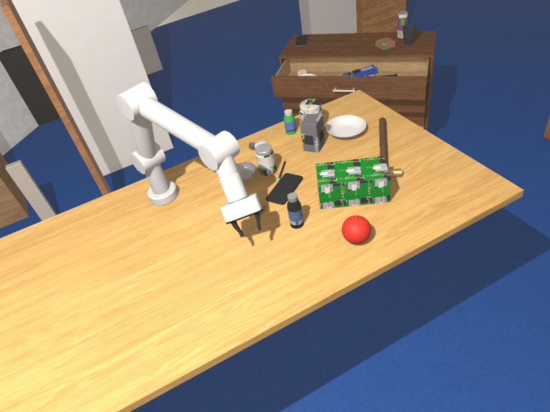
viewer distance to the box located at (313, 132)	1.58 m
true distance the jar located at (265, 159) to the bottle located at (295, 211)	0.29 m
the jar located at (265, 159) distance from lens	1.52 m
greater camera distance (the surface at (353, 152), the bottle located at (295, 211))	the surface at (353, 152)
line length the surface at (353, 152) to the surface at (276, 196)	0.34 m
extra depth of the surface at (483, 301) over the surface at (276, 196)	0.51 m
